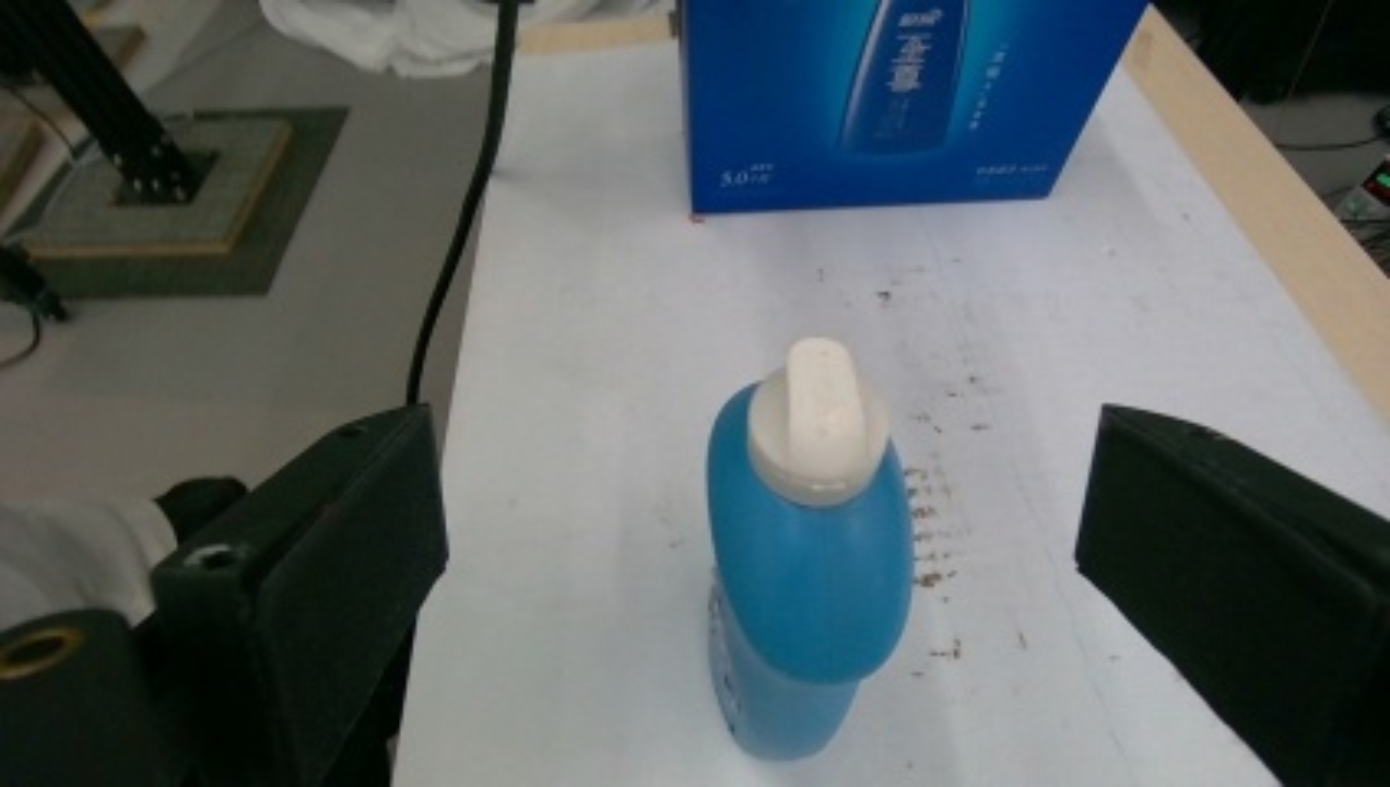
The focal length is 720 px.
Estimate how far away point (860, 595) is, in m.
0.168
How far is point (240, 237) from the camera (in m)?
1.411
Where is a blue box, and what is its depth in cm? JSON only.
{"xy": [870, 103], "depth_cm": 41.4}
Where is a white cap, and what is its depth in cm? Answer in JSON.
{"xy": [817, 414], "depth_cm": 15.6}
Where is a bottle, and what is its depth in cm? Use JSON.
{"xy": [804, 473], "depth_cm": 15.8}
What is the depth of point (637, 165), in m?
0.513
